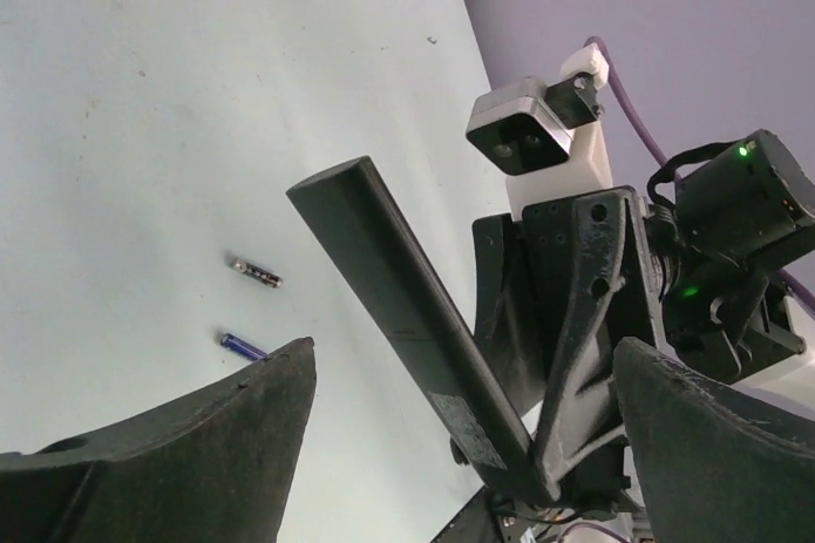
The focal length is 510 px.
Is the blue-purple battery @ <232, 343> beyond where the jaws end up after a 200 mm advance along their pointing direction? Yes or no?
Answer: no
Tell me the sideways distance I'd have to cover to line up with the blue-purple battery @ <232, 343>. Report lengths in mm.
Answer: left 172 mm
